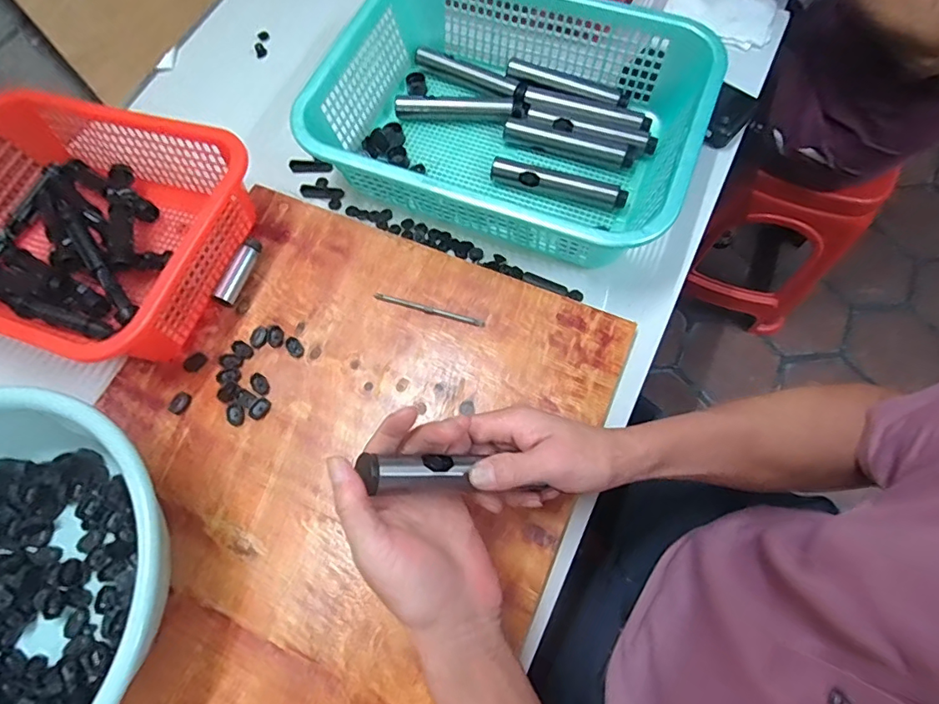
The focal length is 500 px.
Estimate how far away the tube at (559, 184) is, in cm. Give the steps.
Edges: (490, 169), (626, 201)
Actual size across the view ~ 15.4 cm
Apparent size = sqrt((626 - 490)**2 + (201 - 169)**2) = 140 px
Depth = focal length * actual size / apparent size = 500 * 15.4 / 140 = 55.0 cm
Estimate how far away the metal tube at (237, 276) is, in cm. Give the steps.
Edges: (255, 239), (221, 304)
Actual size across the view ~ 7.7 cm
Apparent size = sqrt((255 - 221)**2 + (304 - 239)**2) = 73 px
Depth = focal length * actual size / apparent size = 500 * 7.7 / 73 = 52.7 cm
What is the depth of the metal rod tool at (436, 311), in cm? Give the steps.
Edges: (374, 296), (484, 324)
Actual size across the view ~ 11.6 cm
Apparent size = sqrt((484 - 374)**2 + (324 - 296)**2) = 114 px
Depth = focal length * actual size / apparent size = 500 * 11.6 / 114 = 50.9 cm
